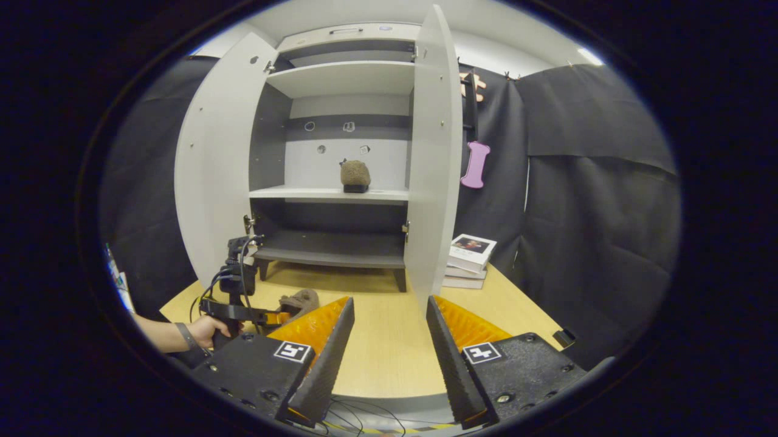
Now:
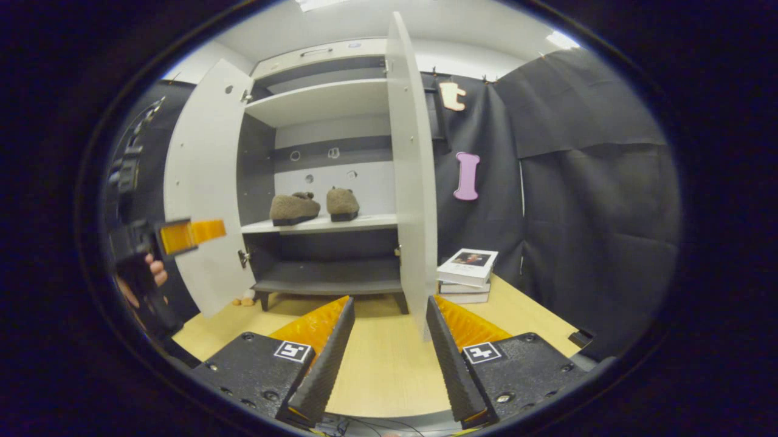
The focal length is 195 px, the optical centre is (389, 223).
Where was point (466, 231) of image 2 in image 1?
[468, 218]
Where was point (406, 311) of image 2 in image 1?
[404, 289]
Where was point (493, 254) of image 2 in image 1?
[492, 243]
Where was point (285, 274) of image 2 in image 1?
[287, 242]
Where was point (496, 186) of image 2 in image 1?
[502, 179]
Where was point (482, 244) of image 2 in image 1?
[482, 233]
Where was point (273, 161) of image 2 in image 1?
[286, 130]
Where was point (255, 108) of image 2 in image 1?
[276, 79]
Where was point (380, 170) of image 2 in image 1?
[394, 148]
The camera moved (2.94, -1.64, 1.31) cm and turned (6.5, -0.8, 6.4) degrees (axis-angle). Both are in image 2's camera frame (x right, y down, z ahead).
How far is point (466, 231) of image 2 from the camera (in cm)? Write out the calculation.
In image 1: (468, 218)
Lens distortion: small
Corrected for the turn = (468, 218) rotated by (-6.5, 0.8, -6.4) degrees = (471, 231)
Disparity in x = 471 - 466 = 5 px, too small to triangulate
Estimated depth: about 101.2 cm
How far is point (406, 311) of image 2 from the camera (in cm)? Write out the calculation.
In image 1: (404, 289)
Lens distortion: too large to triangulate
Estimated depth: about 52.2 cm
